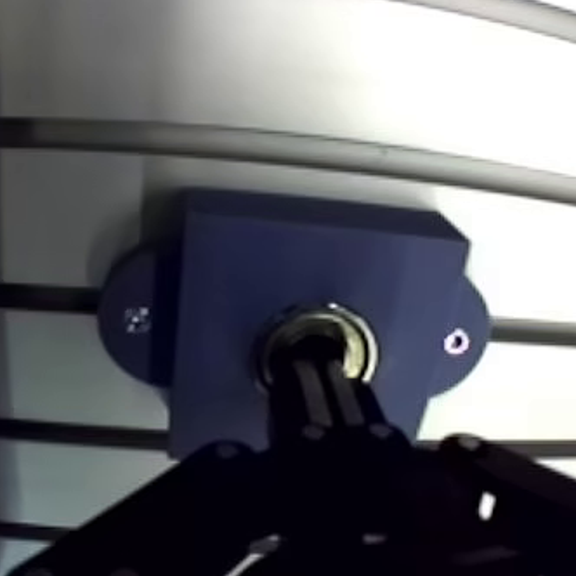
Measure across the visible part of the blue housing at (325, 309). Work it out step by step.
Real span ≈ 11.3 cm
Endpoints: (100, 330), (481, 296)
Apparent span = √((481 - 100)² + (330 - 296)²) = 383 px
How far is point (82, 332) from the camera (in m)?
0.201
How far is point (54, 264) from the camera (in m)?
0.190
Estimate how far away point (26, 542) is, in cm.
24.5
